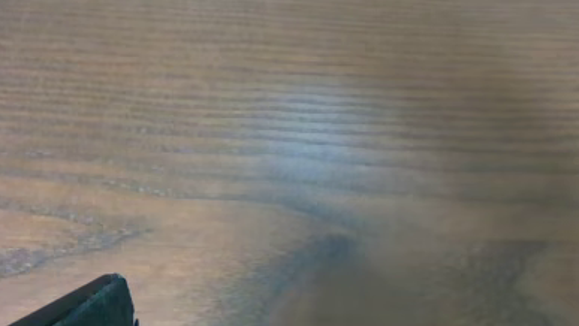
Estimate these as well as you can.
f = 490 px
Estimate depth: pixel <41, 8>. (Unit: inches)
~9.8 inches
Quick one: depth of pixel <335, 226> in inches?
~7.7 inches
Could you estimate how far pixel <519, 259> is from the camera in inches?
~7.4 inches
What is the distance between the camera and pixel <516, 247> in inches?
~7.5 inches
